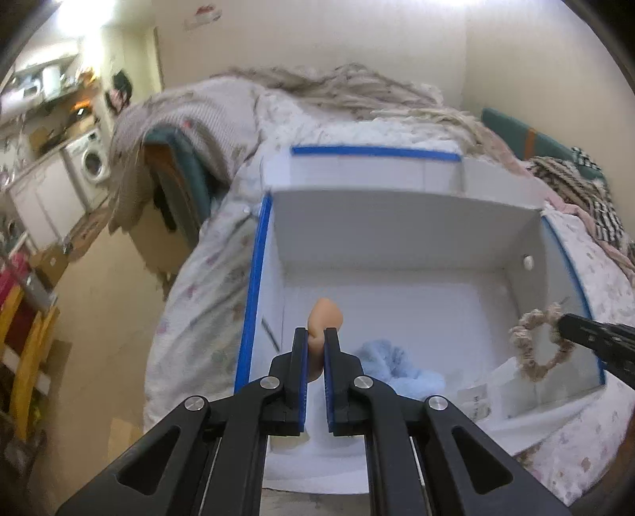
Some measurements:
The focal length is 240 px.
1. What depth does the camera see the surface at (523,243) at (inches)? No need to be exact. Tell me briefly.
The surface at (523,243) sits 9 inches from the camera.
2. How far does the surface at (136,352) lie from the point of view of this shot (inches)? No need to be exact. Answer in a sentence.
Looking through the camera, the surface at (136,352) is about 29 inches away.
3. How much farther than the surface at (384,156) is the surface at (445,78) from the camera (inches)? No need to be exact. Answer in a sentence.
The difference in camera distance, the surface at (445,78) minus the surface at (384,156), is 28 inches.
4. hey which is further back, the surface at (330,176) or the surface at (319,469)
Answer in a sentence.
Comparing how far the surface at (330,176) and the surface at (319,469) are from the camera, the farther is the surface at (330,176).
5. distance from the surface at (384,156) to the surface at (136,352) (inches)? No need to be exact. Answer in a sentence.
The distance of the surface at (384,156) from the surface at (136,352) is about 41 inches.
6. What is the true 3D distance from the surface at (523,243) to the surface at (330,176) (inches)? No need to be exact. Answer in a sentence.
Measured point to point, the surface at (523,243) and the surface at (330,176) are 13 inches apart.
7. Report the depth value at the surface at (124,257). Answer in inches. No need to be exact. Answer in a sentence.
The range from the camera to the surface at (124,257) is 44 inches.
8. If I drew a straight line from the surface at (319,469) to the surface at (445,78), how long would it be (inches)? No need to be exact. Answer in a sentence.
distance from the surface at (319,469) to the surface at (445,78) is roughly 79 inches
